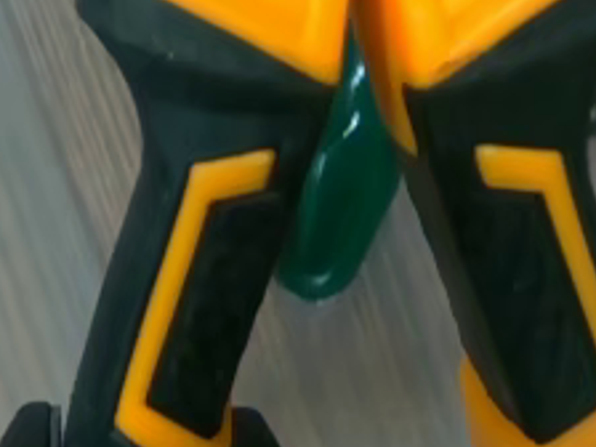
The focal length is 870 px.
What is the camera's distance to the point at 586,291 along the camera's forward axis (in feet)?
0.238

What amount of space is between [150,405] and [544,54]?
0.040 metres

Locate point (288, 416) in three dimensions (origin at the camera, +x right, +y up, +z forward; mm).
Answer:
(-3, -40, 189)

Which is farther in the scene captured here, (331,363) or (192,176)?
(331,363)

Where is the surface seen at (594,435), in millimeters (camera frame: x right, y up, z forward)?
(23, -17, 76)

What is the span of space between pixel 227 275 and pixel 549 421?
29 mm

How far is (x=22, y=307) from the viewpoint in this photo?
0.595 ft

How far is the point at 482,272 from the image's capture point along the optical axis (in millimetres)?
72

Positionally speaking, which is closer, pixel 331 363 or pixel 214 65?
pixel 214 65

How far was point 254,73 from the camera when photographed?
0.204 ft

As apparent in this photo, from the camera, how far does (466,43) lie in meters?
0.064

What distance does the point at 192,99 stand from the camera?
0.208ft

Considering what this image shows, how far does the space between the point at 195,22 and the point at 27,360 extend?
0.140m

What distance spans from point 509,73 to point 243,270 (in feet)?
0.080

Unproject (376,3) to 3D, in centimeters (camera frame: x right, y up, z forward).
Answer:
(0.6, 1.7, 6.7)

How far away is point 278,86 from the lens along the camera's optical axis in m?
0.063

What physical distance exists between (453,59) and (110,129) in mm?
120

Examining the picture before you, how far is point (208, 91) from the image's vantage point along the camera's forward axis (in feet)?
0.206

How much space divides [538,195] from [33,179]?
129mm

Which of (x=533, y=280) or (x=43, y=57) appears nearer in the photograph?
(x=533, y=280)

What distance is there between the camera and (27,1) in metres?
0.167
